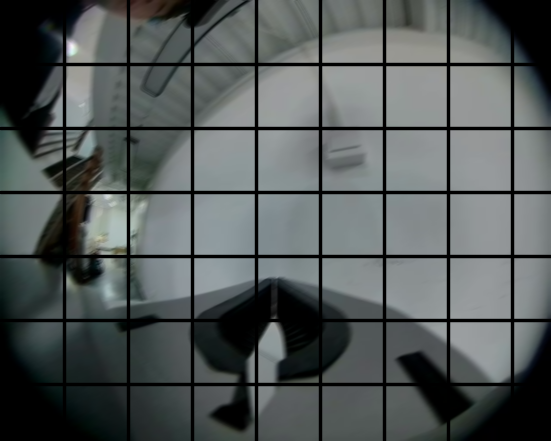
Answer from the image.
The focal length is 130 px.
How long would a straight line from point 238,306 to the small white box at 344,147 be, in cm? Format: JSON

{"value_cm": 32.0}

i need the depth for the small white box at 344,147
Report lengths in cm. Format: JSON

{"value_cm": 24.3}

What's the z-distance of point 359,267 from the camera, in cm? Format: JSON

{"value_cm": 23.0}

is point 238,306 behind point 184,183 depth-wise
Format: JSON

{"value": false}

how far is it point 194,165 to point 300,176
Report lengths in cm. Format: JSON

{"value_cm": 76.2}

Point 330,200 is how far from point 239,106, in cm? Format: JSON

{"value_cm": 78.6}

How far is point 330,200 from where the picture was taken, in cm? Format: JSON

{"value_cm": 28.5}

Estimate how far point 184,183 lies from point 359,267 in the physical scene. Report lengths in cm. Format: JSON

{"value_cm": 103.2}

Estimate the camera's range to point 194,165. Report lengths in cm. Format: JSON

{"value_cm": 74.2}

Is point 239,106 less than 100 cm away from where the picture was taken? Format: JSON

{"value": true}

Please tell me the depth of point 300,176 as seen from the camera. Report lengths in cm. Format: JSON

{"value_cm": 33.4}

